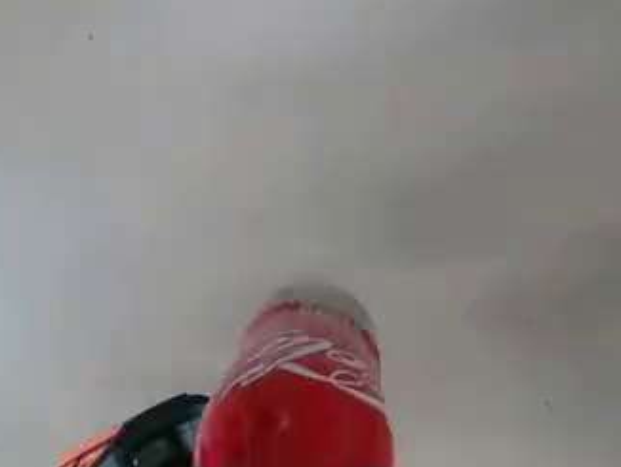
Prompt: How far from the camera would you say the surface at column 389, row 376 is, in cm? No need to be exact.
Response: 58 cm

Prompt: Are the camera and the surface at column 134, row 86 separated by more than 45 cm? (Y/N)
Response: Y

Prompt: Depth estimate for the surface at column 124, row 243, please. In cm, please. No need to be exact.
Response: 69 cm

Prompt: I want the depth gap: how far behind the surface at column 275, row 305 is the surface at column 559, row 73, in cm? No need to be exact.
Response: 16 cm

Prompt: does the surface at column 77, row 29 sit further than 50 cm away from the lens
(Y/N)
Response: Y

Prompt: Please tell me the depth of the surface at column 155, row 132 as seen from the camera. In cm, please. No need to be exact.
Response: 61 cm

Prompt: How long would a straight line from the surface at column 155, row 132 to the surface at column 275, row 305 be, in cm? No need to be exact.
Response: 38 cm

